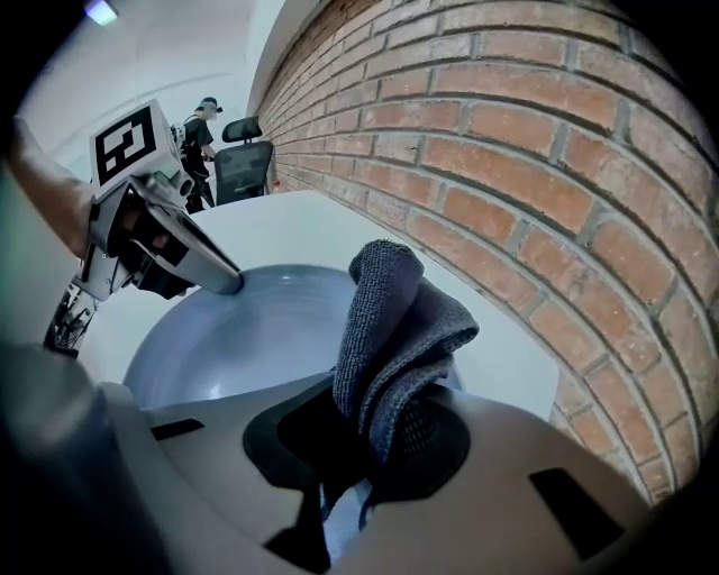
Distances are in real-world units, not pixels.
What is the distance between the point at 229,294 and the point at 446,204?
301 mm

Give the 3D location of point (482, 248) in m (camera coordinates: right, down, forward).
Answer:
(0.166, -0.052, 0.201)

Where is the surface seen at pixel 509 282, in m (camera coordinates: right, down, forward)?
(0.194, -0.005, 0.181)

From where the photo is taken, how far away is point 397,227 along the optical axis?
32.3 cm

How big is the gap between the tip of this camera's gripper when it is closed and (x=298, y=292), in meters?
0.09

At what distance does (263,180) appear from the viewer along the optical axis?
1.01m

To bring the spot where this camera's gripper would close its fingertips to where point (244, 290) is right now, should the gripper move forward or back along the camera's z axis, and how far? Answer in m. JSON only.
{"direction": "forward", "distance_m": 0.048}

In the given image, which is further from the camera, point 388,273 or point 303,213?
point 303,213

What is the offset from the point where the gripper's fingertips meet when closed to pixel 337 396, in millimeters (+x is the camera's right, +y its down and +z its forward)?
(-4, 0, -33)

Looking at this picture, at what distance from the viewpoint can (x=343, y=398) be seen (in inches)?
2.85

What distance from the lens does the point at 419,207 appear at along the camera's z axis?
264mm

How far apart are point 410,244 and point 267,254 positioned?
0.26 meters

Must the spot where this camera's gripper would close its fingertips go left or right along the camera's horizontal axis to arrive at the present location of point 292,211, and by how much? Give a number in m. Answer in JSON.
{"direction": "left", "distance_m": 0.169}

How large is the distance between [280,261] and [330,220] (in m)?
0.17

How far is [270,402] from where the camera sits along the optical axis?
6.0 centimetres

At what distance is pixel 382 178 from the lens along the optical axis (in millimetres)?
307

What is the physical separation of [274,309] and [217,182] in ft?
4.95

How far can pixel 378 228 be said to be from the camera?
0.35m

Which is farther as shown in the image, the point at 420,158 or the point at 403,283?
the point at 420,158

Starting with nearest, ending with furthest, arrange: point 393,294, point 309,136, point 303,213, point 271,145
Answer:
point 393,294 → point 303,213 → point 309,136 → point 271,145

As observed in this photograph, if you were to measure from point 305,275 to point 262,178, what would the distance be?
1.31 metres

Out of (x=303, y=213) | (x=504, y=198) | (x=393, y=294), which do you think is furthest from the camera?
(x=303, y=213)

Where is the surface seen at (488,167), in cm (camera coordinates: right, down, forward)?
(15.7, -14.7, 15.5)

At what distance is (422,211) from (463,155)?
0.11 metres

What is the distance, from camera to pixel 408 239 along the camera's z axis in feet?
1.01

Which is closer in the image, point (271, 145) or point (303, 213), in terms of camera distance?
point (303, 213)

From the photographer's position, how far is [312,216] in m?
0.38
